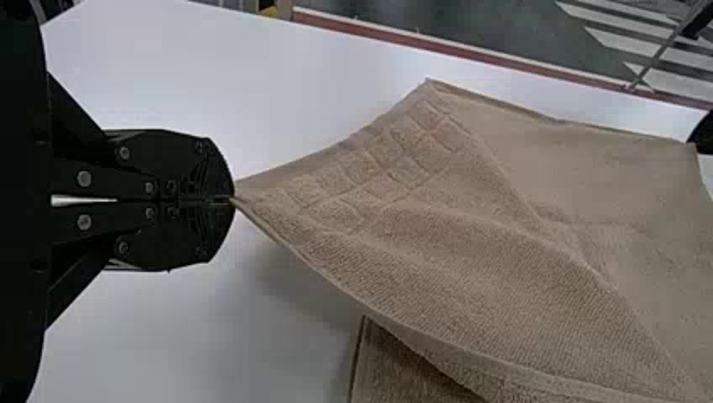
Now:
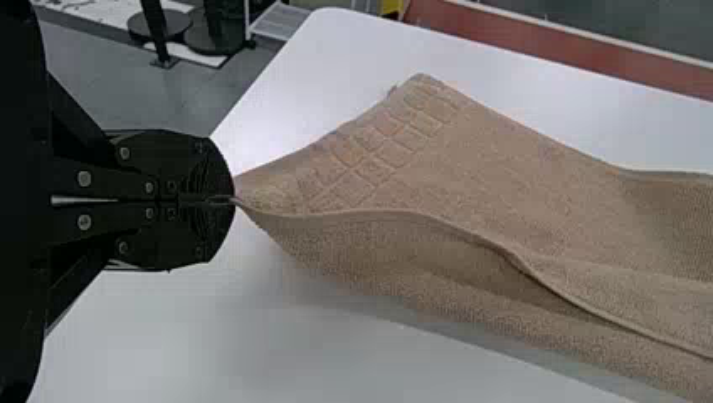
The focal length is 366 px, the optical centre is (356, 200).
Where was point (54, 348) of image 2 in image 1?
out of view
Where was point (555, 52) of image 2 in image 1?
hidden
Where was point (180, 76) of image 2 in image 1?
hidden
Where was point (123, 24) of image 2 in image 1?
out of view
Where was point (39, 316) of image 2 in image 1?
on the gripper
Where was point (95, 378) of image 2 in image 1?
out of view
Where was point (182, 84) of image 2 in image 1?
hidden
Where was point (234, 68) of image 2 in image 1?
hidden
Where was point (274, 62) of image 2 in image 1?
hidden
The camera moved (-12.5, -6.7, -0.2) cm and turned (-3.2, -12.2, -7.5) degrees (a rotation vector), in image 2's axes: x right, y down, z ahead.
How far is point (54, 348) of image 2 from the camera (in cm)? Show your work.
Same point in image 1: out of view, so can't triangulate
Depth by eye ≈ 20.7 cm
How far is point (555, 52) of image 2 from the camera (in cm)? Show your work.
Same point in image 1: hidden, so can't triangulate
Depth by eye ≈ 241.0 cm
